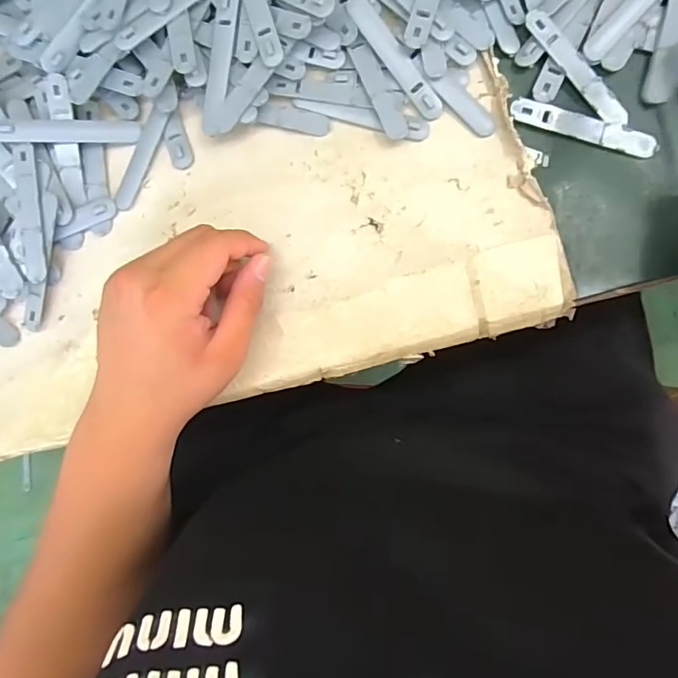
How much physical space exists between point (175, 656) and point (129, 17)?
0.362 meters

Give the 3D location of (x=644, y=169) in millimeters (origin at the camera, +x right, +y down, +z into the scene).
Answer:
(200, -112, 319)

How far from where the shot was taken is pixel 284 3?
0.300 metres

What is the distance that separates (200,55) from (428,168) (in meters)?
0.169

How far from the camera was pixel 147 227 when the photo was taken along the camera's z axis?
1.066 feet

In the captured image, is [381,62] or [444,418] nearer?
[381,62]

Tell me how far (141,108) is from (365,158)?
163 millimetres

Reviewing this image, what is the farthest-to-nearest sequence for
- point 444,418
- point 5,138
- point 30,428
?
point 444,418, point 30,428, point 5,138

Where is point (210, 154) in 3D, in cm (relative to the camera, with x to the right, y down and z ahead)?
(-9.0, -12.9, 32.3)

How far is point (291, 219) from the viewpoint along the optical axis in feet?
1.063

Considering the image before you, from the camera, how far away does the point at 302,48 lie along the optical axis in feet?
1.025

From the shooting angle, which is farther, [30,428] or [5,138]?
[30,428]

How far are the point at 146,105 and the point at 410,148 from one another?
0.613 feet

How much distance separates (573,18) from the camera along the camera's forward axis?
31.1 cm

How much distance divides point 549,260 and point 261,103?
216 mm

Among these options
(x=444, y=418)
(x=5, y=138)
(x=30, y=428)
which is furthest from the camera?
(x=444, y=418)

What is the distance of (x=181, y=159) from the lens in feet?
1.054

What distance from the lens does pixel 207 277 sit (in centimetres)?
25.9

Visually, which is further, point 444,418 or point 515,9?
point 444,418

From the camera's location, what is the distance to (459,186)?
0.318 meters

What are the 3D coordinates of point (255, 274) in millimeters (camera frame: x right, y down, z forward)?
(-52, -40, 289)

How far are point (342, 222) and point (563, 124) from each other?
0.518 ft

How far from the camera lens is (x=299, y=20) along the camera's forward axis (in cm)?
29.8
